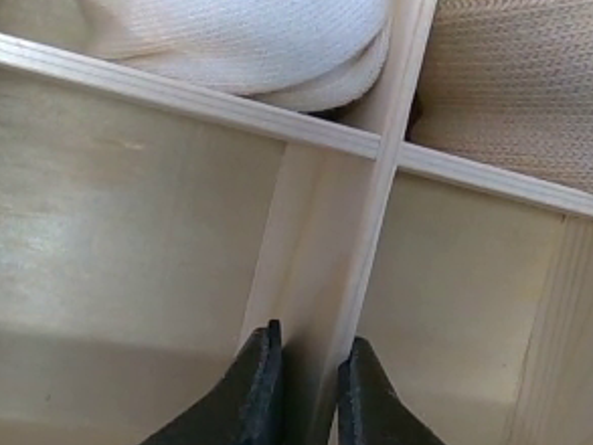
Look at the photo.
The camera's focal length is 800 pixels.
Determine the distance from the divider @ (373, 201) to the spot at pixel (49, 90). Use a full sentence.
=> Measured in 3D, the distance from the divider @ (373, 201) to the spot at pixel (49, 90) is 70 mm.
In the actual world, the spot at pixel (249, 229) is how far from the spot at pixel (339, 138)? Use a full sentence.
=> The estimated distance from the spot at pixel (339, 138) to the spot at pixel (249, 229) is 50 mm.
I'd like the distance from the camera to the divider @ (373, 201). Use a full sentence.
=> The camera is separated from the divider @ (373, 201) by 132 mm.
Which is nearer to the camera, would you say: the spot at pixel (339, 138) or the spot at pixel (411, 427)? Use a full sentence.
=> Comparing the spot at pixel (339, 138) and the spot at pixel (411, 427), the smaller distance from the camera belongs to the spot at pixel (411, 427).
